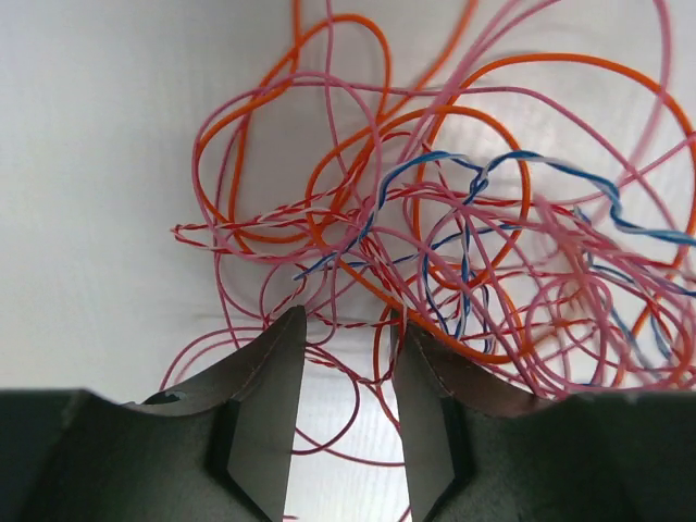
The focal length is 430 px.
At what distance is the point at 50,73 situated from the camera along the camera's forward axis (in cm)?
12.6

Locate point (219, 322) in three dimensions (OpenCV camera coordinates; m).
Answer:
(-0.044, 0.019, 0.157)

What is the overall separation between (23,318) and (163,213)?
74mm

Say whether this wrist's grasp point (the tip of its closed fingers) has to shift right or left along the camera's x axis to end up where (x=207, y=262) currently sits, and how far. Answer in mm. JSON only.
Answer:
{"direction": "left", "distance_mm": 44}

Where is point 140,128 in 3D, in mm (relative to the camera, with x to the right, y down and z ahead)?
(-61, -43, 130)

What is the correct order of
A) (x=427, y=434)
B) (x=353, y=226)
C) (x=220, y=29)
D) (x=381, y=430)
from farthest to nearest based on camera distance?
(x=381, y=430)
(x=353, y=226)
(x=220, y=29)
(x=427, y=434)

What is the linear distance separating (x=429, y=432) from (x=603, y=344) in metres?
0.11

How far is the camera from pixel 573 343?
15.1 cm

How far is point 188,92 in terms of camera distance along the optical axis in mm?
125

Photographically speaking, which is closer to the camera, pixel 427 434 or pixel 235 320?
pixel 427 434

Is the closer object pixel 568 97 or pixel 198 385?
pixel 198 385

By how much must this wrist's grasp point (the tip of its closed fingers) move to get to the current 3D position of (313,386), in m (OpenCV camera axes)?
(-0.008, 0.028, 0.018)

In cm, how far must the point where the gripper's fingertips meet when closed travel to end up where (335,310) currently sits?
0.4

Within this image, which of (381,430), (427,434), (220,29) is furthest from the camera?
(381,430)

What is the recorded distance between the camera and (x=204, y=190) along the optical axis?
13.8 centimetres

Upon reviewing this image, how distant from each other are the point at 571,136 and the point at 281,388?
0.365 ft

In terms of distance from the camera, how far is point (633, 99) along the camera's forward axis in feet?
0.39

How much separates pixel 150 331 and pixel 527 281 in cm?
13.8

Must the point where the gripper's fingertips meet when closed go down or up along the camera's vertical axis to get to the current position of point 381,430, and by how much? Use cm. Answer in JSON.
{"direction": "down", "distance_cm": 4.9}

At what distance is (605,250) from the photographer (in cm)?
13.9

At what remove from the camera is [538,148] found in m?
0.13

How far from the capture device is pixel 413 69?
0.12 metres

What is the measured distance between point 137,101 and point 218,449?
0.11 metres

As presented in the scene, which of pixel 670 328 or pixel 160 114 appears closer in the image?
pixel 160 114

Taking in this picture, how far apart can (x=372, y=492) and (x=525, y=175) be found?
0.15 m

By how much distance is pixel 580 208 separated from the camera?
5.35 inches

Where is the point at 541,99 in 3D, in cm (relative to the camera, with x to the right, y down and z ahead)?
(5.9, -5.0, 12.1)
